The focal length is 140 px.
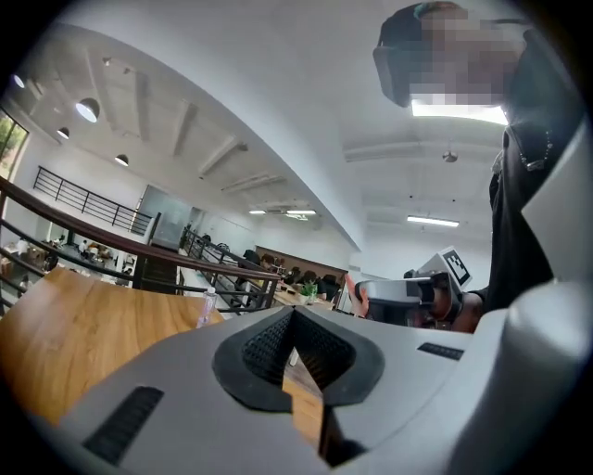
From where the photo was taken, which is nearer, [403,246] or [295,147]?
[295,147]

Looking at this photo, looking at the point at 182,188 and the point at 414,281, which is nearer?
the point at 414,281

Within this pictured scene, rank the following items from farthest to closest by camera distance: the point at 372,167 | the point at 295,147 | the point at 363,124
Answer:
the point at 372,167, the point at 363,124, the point at 295,147

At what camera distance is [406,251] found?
10.804ft

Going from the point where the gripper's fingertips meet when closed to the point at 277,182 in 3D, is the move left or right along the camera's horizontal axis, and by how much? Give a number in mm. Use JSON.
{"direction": "left", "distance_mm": 499}

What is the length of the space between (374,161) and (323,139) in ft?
3.947

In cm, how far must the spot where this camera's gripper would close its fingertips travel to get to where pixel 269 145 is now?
134.1

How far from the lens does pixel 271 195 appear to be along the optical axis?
5181 millimetres

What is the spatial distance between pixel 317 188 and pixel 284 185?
2750 millimetres

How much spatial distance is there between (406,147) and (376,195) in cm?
152.1

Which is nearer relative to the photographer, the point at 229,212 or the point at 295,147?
the point at 295,147

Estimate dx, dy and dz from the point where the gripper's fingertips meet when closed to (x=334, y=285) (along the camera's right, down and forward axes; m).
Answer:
(0.762, 0.817, 2.347)

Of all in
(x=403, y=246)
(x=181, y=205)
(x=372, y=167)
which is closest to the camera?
(x=372, y=167)

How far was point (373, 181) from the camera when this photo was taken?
2748mm

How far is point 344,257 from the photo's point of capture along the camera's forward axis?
14.451 feet

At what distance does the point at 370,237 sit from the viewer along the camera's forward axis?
401.2 centimetres

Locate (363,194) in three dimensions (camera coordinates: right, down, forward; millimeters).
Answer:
(1802, -1120, 3284)

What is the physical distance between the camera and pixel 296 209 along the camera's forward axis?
4.974 metres

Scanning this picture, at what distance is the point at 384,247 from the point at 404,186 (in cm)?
186.2

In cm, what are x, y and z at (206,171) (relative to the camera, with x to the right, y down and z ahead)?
(-315.7, -243.6, 434.8)

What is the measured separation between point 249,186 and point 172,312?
5.029 m

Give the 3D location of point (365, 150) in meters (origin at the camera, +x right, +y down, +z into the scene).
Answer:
(1.278, -1.545, 2.087)

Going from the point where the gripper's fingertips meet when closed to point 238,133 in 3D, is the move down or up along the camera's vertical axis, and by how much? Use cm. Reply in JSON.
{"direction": "up", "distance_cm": 95.9}

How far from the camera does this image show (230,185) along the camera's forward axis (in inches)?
207.90

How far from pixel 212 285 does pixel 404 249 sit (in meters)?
4.779

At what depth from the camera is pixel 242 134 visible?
1015 mm

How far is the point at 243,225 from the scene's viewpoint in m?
6.776
